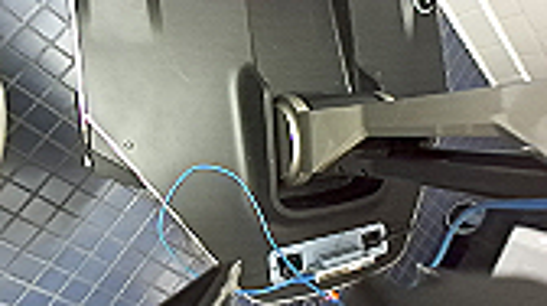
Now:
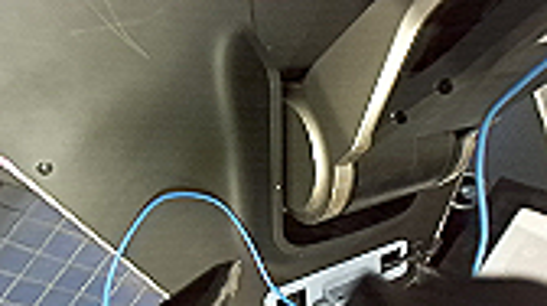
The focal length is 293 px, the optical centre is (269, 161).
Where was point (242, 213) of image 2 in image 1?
[249, 182]
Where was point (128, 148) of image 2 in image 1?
[177, 135]
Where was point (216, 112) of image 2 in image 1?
[231, 115]
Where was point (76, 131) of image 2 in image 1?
[148, 124]
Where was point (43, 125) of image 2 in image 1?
[131, 119]
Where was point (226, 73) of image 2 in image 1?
[237, 91]
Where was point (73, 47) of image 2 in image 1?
[150, 76]
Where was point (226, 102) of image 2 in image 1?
[237, 109]
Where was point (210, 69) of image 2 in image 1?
[227, 89]
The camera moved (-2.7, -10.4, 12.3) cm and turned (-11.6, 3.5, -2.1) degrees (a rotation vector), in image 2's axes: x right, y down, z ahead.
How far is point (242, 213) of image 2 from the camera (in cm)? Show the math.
Same point in image 1: (249, 182)
Lens distortion: small
Corrected for the turn = (249, 182) rotated by (11.6, -3.5, 2.1) degrees = (231, 121)
Disparity in y = 121 - 213 = -92 px
Pixels from centre = 121 - 161 = -40 px
Depth = (focal length * move down - pixels from centre * move ahead) / disparity = (293 * (-10.4) - (-40) * 12.3) / (-92) = (-3047.2 - (-492)) / (-92) = -2555.2 / (-92) = 27.8 cm
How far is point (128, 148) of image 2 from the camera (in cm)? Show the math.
Same point in image 1: (177, 135)
Lens distortion: small
Corrected for the turn = (177, 135) rotated by (11.6, -3.5, 2.1) degrees = (155, 68)
Disparity in y = 68 - 148 = -80 px
Pixels from centre = 68 - 161 = -93 px
Depth = (focal length * move down - pixels from centre * move ahead) / disparity = (293 * (-10.4) - (-93) * 12.3) / (-80) = (-3047.2 - (-1143.9)) / (-80) = -1903.3 / (-80) = 23.8 cm
